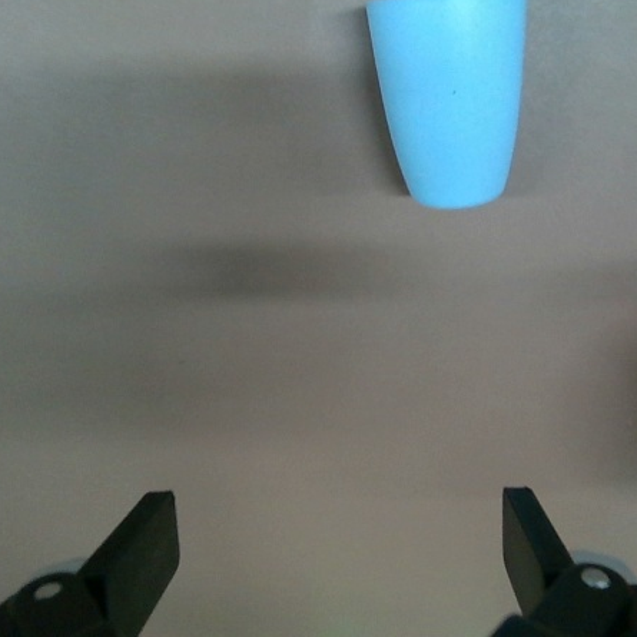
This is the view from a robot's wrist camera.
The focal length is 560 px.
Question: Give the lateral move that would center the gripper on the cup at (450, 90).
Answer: 44 mm to the right, more or less.

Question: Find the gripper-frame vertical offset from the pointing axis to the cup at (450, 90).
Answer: Move the gripper 141 mm up.

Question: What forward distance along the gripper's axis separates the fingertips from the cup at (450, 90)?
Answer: Around 100 mm to go.

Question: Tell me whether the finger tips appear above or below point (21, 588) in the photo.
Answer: In the photo, the finger tips are above point (21, 588).

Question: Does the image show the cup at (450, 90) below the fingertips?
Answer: No.

